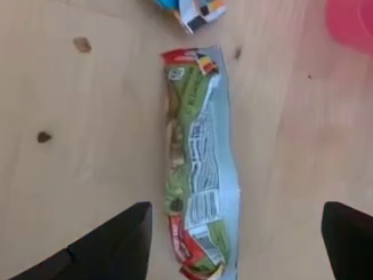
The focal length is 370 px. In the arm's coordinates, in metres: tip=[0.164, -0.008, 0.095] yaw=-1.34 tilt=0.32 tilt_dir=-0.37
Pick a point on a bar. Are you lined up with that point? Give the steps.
Bar: at (199, 168)
Going straight down, the gripper lands at: (195, 176)
Gap right in the image: about 0.003 m
Gap up in the image: about 0.002 m
Image right, in the arm's axes = (cos(yaw), sin(yaw)) = (cos(-1.34), sin(-1.34)) = (0.229, -0.973)
Image up, in the arm's axes = (-sin(yaw), cos(yaw)) = (0.973, 0.229)
Move = gap right * image right + gap up * image up = 0.003 * (0.229, -0.973) + 0.002 * (0.973, 0.229) = (0.003, -0.002) m
Target = tip + move = (0.164, -0.008) + (0.003, -0.002) = (0.167, -0.010) m
Length of the move = sqrt(0.003^2 + (-0.002)^2) = 0.004 m
Lined up (within 0.02 m)? 0.004 < 0.02, so yes
